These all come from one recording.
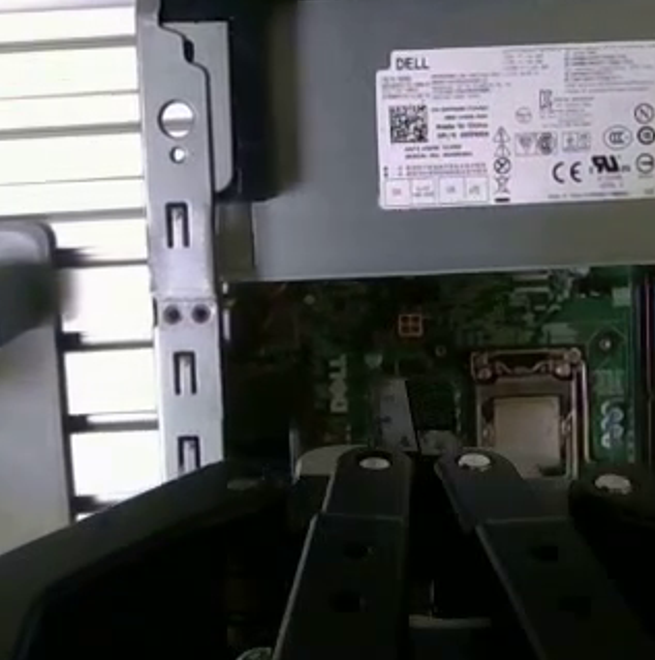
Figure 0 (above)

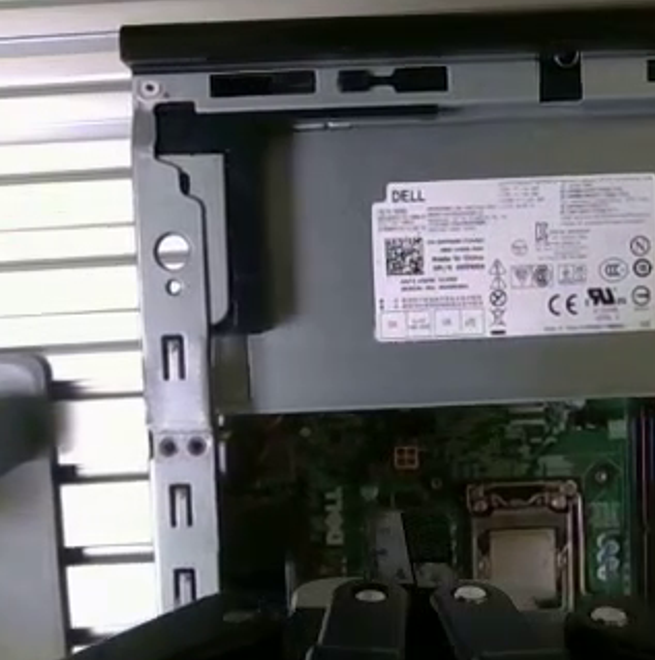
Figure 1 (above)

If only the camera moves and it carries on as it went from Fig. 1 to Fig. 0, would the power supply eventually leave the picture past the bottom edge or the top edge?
the top edge
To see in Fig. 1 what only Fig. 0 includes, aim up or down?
down
